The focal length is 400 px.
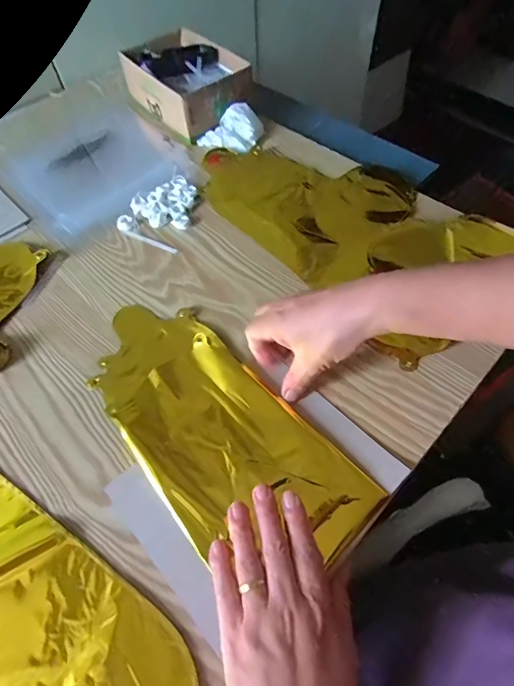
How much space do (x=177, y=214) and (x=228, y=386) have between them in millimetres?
254

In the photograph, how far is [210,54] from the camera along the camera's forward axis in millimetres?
631

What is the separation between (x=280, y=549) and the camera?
28.0cm

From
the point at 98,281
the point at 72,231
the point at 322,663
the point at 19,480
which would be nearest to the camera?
the point at 322,663

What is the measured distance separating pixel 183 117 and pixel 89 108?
19.1 centimetres

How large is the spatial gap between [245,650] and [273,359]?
221 mm

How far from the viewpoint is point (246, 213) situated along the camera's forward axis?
0.498 m

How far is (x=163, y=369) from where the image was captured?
38.7cm

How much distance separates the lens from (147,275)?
1.506 feet

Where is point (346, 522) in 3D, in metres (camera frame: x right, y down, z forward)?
(0.069, 0.139, 0.307)

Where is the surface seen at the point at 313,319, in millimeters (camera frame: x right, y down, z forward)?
(44, -18, 306)

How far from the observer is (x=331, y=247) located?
0.448m

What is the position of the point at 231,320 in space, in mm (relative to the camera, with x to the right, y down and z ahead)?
(-27, -24, 418)

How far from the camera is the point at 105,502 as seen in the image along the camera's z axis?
326 millimetres

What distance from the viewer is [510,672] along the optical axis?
214mm

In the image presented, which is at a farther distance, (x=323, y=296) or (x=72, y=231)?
(x=72, y=231)

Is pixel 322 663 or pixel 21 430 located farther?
pixel 21 430

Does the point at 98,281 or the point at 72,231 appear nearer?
the point at 98,281

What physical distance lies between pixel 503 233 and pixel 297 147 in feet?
0.993

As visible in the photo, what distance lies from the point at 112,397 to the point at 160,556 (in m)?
0.144

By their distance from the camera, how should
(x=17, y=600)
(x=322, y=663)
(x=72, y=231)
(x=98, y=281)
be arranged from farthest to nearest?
(x=72, y=231) → (x=98, y=281) → (x=17, y=600) → (x=322, y=663)

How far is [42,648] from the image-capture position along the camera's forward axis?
0.903ft

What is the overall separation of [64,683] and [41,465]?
0.515ft
